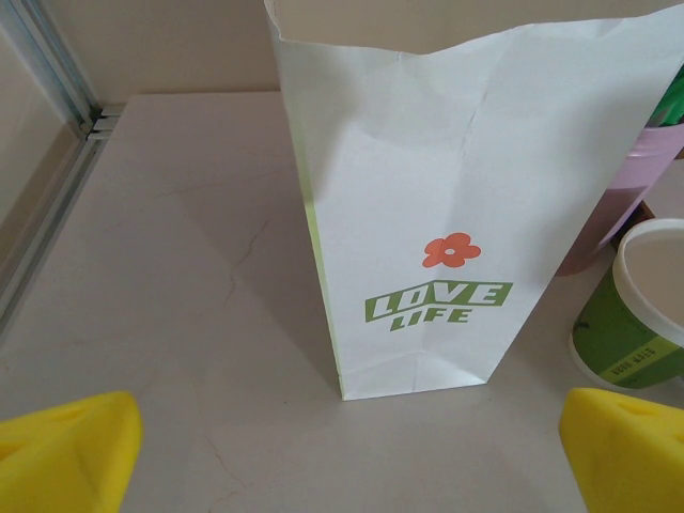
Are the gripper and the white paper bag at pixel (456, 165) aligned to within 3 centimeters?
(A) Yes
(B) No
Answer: B
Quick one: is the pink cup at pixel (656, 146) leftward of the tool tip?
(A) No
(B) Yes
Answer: A
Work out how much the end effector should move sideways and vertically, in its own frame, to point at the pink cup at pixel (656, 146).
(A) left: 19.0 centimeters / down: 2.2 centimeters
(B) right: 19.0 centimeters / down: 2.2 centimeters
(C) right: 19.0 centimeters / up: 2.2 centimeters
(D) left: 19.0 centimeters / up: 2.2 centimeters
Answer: C
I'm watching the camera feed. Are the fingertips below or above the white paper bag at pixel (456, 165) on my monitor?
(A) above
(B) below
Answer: B
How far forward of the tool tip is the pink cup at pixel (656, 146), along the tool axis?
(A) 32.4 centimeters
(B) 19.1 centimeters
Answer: B
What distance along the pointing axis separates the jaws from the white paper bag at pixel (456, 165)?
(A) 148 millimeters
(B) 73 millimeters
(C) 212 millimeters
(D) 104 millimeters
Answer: B
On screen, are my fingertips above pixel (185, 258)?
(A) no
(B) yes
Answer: A
